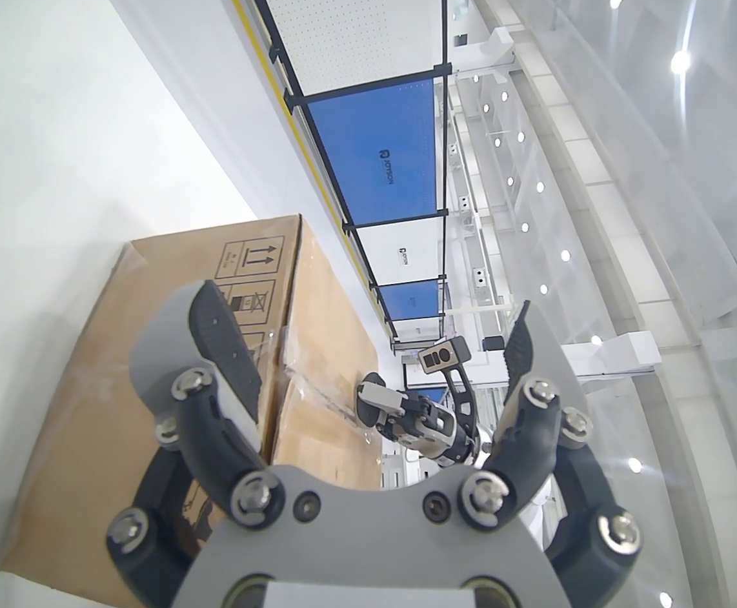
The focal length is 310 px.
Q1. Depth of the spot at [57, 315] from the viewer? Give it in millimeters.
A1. I'd estimate 207 millimeters.

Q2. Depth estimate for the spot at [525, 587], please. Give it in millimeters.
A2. It's about 53 millimeters away.

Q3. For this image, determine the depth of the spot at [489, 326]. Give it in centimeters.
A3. The spot at [489, 326] sits about 737.8 centimeters away.

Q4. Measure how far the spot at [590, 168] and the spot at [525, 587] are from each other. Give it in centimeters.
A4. Straight line: 849.2 centimeters.

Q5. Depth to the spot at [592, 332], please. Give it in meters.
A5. About 6.752 meters from the camera.

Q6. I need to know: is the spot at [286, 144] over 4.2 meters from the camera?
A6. no

